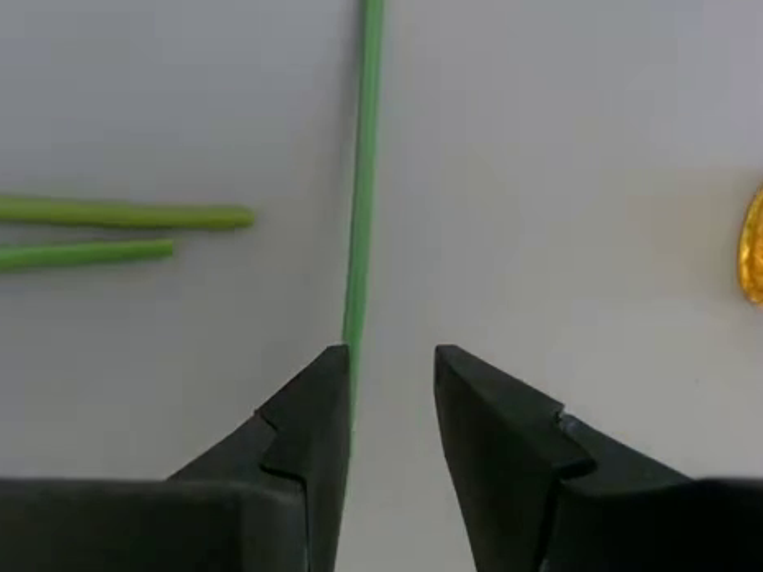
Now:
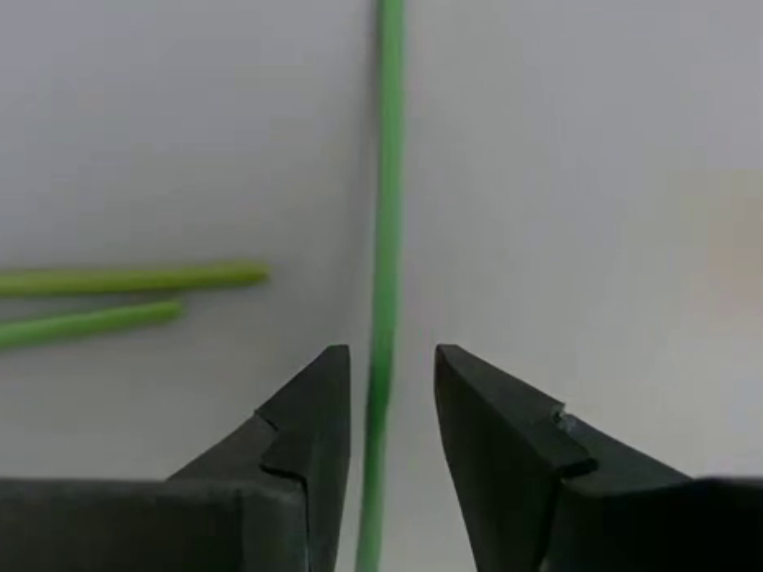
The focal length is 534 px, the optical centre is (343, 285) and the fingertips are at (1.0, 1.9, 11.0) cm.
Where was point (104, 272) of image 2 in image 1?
[103, 208]
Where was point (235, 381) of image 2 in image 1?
[218, 320]
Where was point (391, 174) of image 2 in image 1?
[366, 147]
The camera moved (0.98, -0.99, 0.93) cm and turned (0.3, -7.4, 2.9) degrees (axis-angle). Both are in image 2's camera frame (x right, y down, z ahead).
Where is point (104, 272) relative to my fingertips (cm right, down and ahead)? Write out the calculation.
In image 1: (103, 208)
Lens distortion: small
Corrected for the turn = (103, 208) rotated by (-0.3, 7.4, -2.9) degrees = (179, 224)
Shift in x = 179 - 104 = 75 px
Pixels from centre = 179 - 343 = -164 px
Depth = (focal length * move right - pixels from centre * move ahead) / shift = (534 * 0.98 - (-164) * 0.93) / 75 = (523.32 - (-152.52)) / 75 = 675.84 / 75 = 9.0 cm
Right of the camera = (x - centre x) * depth / focal length = (104 - 343) * 9.0 / 534 = -4.0 cm
Down from the camera = (y - centre y) * depth / focal length = (272 - 285) * 9.0 / 534 = -0.2 cm
Offset = (right, down, depth) - fingertips = (-4.0, -0.2, 9.0) - (1.0, 1.9, 11.0) = (-5.0, -2.1, -2.0) cm
Is that point where the fingertips would close? no
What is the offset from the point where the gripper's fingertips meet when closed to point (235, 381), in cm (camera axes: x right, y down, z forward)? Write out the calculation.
In image 1: (218, 320)
Lens distortion: small
Corrected for the turn = (218, 320) rotated by (-0.3, 7.4, -2.9) degrees = (291, 326)
Shift in x = 291 - 235 = 56 px
Pixels from centre = 291 - 343 = -52 px
Depth = (focal length * move right - pixels from centre * move ahead) / shift = (534 * 0.98 - (-52) * 0.93) / 56 = (523.32 - (-48.36)) / 56 = 571.68 / 56 = 10.2 cm
Right of the camera = (x - centre x) * depth / focal length = (235 - 343) * 10.2 / 534 = -2.1 cm
Down from the camera = (y - centre y) * depth / focal length = (381 - 285) * 10.2 / 534 = 1.8 cm
Offset = (right, down, depth) - fingertips = (-2.1, 1.8, 10.2) - (1.0, 1.9, 11.0) = (-3.1, -0.1, -0.8) cm
Is that point where the fingertips would close? maybe
